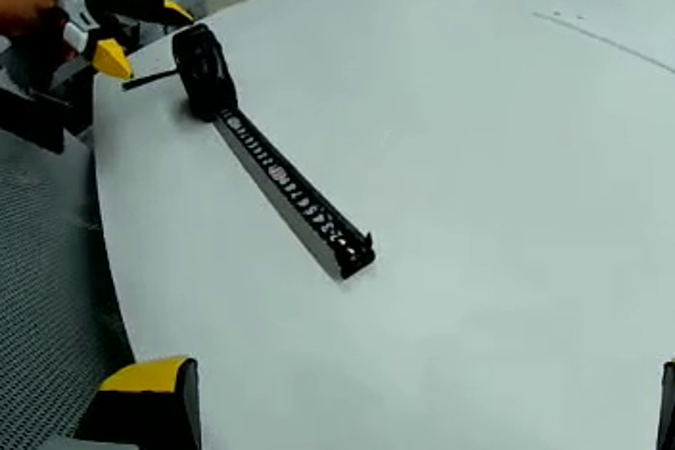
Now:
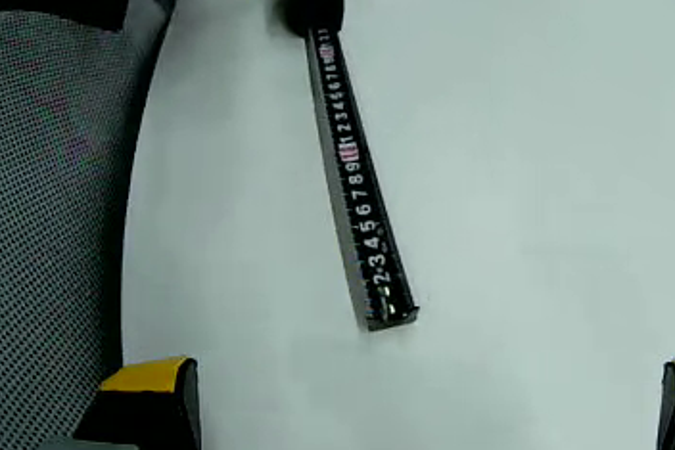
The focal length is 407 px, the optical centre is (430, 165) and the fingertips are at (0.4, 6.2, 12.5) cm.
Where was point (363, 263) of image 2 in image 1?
[326, 241]
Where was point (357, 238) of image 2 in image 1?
[315, 228]
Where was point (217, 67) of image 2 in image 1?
[142, 155]
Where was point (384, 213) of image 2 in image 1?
[328, 204]
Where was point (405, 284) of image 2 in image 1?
[361, 237]
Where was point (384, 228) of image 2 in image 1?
[333, 214]
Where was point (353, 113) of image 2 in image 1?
[272, 150]
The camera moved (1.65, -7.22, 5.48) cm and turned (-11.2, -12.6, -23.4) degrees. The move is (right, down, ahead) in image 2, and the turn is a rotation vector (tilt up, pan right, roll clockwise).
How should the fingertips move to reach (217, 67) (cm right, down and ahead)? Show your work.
In image 1: (142, 155)
Lens distortion: too large to triangulate
Estimated depth ≈ 28.2 cm
Right of the camera ≈ -16.7 cm
Down from the camera ≈ -7.7 cm
Offset = (right, down, depth) - fingertips = (-16.7, -7.7, 28.2) - (0.4, 6.2, 12.5) = (-17.1, -13.9, 15.7) cm
Between the fingers? no
